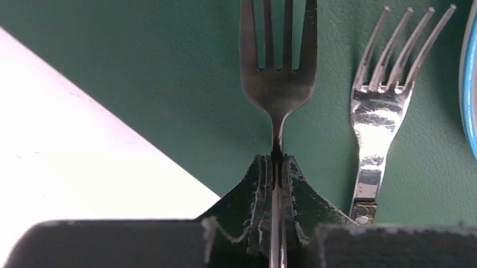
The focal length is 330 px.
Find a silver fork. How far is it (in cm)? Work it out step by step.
Pixel: (379, 96)
Edges: (351, 93), (404, 113)
Apparent span = √((404 − 351)² + (113 − 93)²) = 57 px
Real span ≈ 2.5 cm
Depth = focal length × real span / apparent span = 330 × 2.5 / 57 = 14.5 cm
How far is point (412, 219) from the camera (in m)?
0.187
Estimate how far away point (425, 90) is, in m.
0.138
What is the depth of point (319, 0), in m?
0.118
